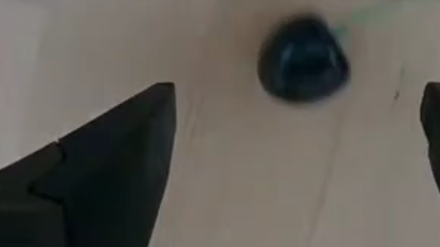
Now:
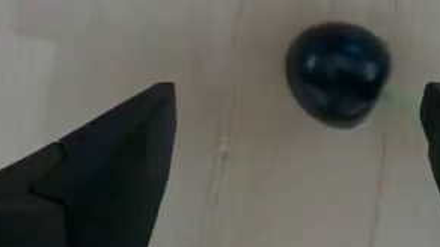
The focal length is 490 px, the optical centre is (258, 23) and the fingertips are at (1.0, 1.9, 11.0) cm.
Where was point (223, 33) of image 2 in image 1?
[202, 20]
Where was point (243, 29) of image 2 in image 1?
[220, 18]
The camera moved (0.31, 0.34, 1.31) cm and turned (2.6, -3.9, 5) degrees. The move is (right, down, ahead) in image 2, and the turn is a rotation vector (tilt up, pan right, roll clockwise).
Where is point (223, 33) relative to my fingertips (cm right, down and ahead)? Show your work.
In image 1: (202, 20)
Lens distortion: small
With the camera's turn undone = (202, 20) rotated by (-2.6, 3.9, -5) degrees = (236, 46)
Disparity in x = 236 - 223 = 13 px
Pixels from centre = 236 - 258 = -22 px
Depth = (focal length * move right - pixels from centre * move ahead) / disparity = (490 * 0.31 - (-22) * 1.31) / 13 = (151.9 - (-28.82)) / 13 = 180.72 / 13 = 13.9 cm
Right of the camera = (x - centre x) * depth / focal length = (223 - 258) * 13.9 / 490 = -1.0 cm
Down from the camera = (y - centre y) * depth / focal length = (33 - 23) * 13.9 / 490 = 0.3 cm
From the fingertips = (right, down, depth) - fingertips = (-1.0, 0.3, 13.9) - (1.0, 1.9, 11.0) = (-2.0, -1.6, 2.9) cm
Would the fingertips close on that exact spot? no
